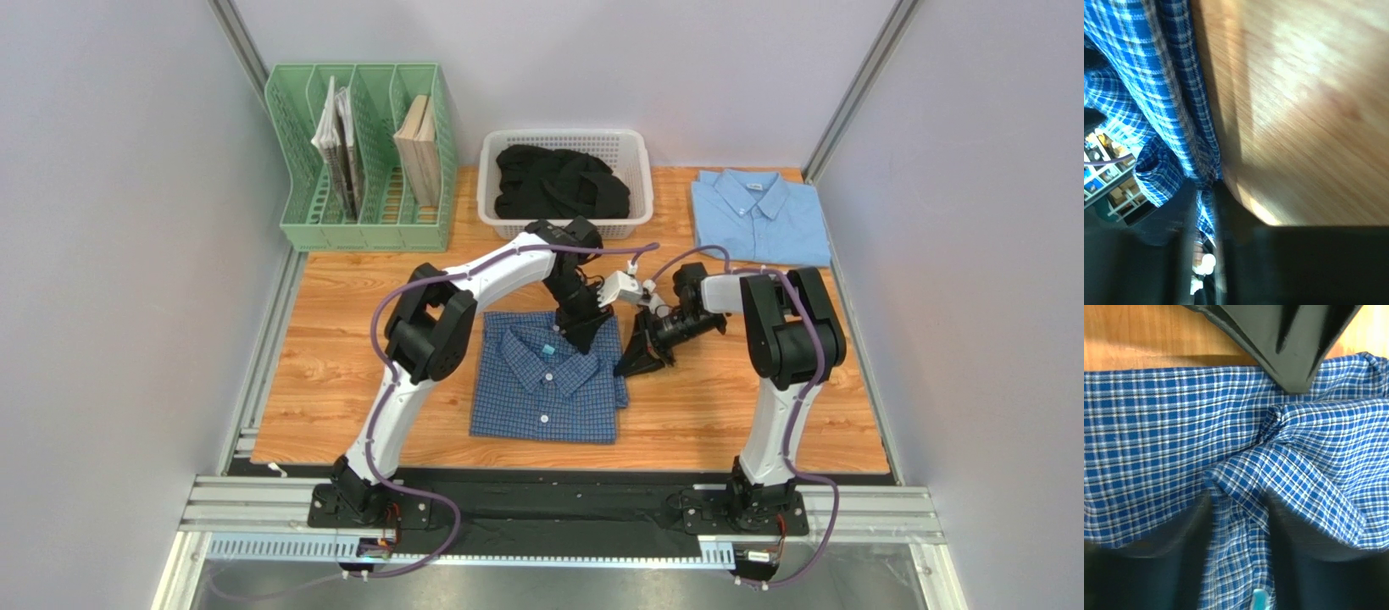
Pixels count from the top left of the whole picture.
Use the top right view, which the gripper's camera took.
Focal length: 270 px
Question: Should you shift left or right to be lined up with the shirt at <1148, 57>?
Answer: left

